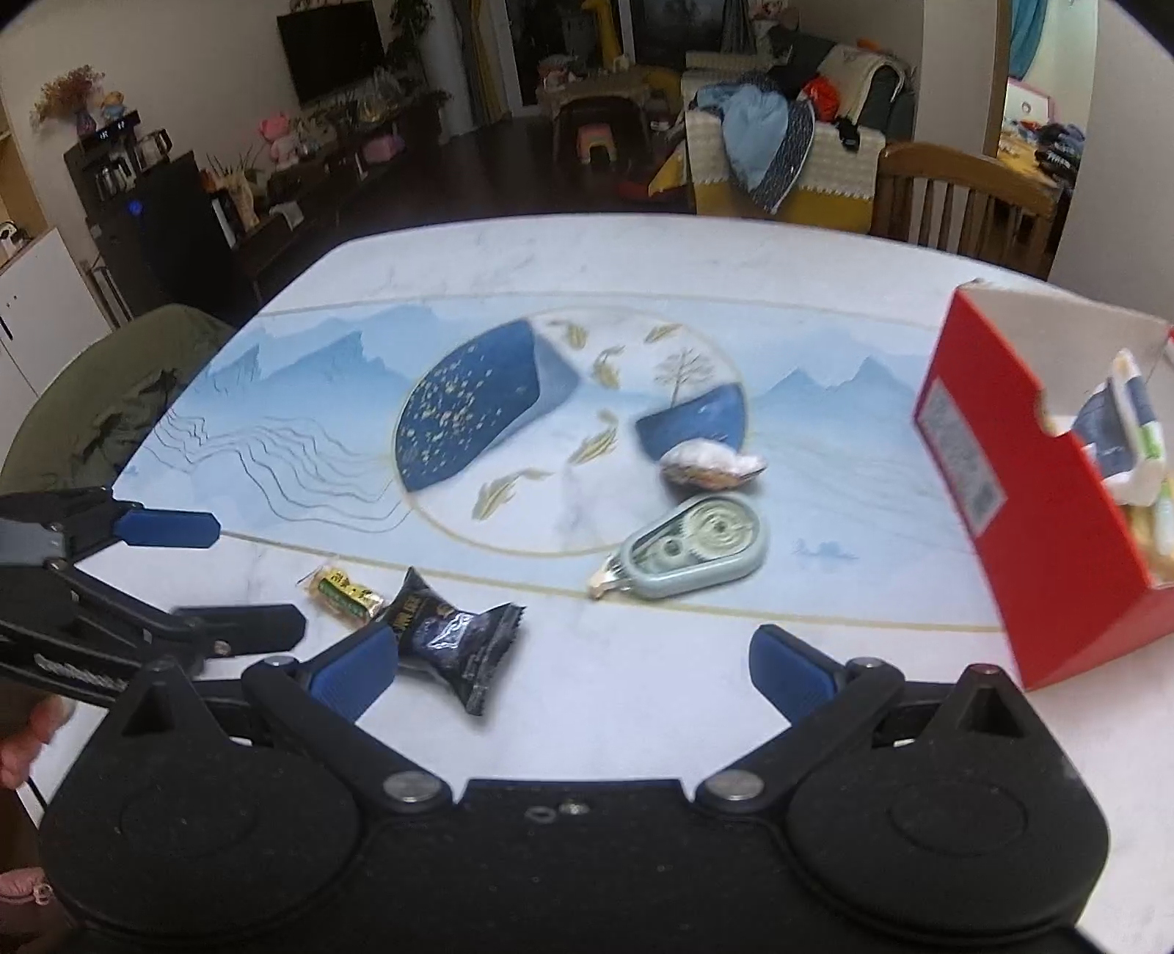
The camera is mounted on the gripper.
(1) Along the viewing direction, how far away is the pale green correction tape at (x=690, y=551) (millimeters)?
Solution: 272 mm
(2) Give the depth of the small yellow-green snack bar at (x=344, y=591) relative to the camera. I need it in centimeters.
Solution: 27.0 cm
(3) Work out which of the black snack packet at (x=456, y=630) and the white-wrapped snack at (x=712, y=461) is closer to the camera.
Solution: The black snack packet
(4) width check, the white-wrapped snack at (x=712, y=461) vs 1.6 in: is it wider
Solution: No
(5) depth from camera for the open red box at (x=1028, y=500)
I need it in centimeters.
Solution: 20.5 cm
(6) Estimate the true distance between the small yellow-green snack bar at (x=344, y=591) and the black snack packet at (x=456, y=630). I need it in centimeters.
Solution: 7.7 cm
